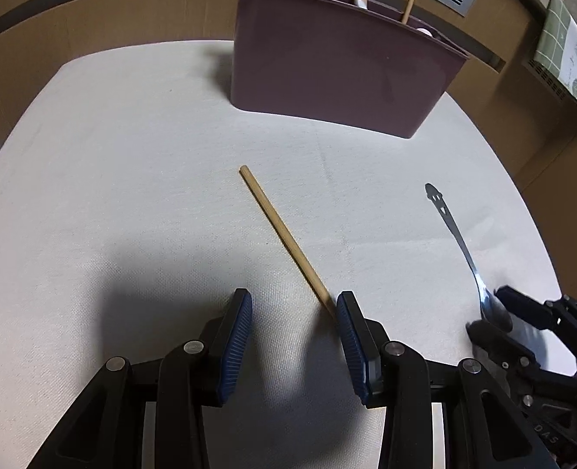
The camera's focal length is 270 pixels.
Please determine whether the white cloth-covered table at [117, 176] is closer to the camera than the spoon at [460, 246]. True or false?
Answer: True.
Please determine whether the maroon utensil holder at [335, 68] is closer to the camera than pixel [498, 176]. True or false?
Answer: True.
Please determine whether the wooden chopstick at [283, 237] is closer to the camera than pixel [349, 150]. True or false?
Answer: True.
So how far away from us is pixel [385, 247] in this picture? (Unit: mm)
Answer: 161 millimetres.
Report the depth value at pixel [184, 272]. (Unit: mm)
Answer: 128 millimetres.
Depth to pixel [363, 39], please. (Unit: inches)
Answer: 5.6 inches.
